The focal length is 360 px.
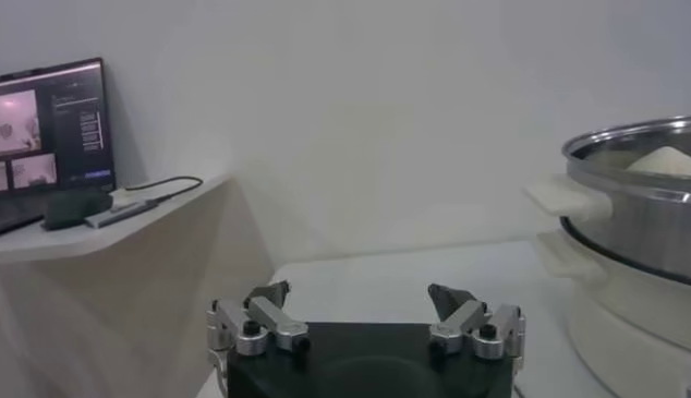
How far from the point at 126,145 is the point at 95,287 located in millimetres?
355

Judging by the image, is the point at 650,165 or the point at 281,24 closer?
the point at 650,165

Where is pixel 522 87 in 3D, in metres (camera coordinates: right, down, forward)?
(0.294, -0.184, 0.598)

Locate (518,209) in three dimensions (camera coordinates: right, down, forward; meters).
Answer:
(0.307, 0.019, 0.638)

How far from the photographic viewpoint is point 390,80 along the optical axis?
2.061 feet

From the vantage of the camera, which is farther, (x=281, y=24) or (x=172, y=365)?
(x=172, y=365)

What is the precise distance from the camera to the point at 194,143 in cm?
71.0

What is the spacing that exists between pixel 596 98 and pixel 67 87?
970 millimetres

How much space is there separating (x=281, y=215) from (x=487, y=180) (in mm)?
390

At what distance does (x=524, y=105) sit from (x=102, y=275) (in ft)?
3.100

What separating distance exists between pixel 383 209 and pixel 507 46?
13.52 inches

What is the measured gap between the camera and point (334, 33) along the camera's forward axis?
2.056ft

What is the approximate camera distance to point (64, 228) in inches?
17.54

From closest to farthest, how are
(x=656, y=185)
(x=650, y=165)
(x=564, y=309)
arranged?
(x=656, y=185), (x=650, y=165), (x=564, y=309)

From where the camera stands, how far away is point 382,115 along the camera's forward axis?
64.2 cm

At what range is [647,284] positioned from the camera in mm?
258

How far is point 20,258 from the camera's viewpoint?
15.50 inches

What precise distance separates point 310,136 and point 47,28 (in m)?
0.570

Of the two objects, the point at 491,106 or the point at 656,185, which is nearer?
the point at 656,185

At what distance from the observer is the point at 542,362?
0.372 meters

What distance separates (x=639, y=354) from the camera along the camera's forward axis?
0.923 ft

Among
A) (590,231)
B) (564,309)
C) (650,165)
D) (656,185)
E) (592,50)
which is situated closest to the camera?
(656,185)

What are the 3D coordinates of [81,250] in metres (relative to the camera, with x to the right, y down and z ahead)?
(-0.286, 0.055, 0.383)
